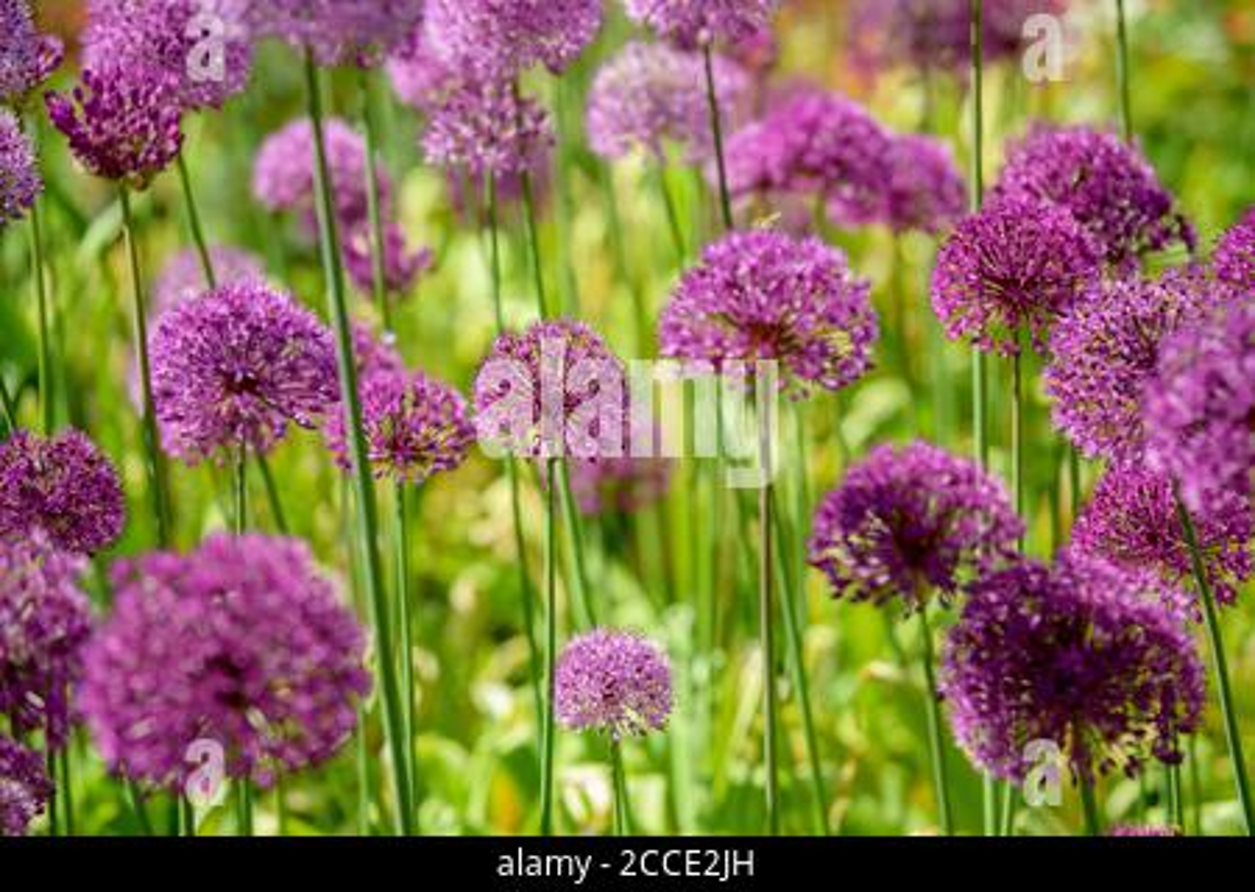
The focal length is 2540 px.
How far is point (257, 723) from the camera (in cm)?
87.7
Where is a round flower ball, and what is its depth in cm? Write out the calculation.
Pixel: (224, 664)
Edges: (82, 692), (363, 634)
Span in pixels = √((363 − 82)² + (692 − 634)²) = 287 px
Physical span ≈ 9.7 cm
Distance from the camera = focal length × physical span ÷ span in pixels = 2540 × 9.7 ÷ 287 = 85.8 cm
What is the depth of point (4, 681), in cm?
90.1
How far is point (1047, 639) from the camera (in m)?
0.93
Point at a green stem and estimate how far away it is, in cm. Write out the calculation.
Pixel: (361, 458)
Edges: (305, 57), (405, 832)
Span in pixels = √((405 − 305)² + (832 − 57)²) = 781 px
Physical span ≈ 28.7 cm
Distance from the camera = focal length × physical span ÷ span in pixels = 2540 × 28.7 ÷ 781 = 93.3 cm
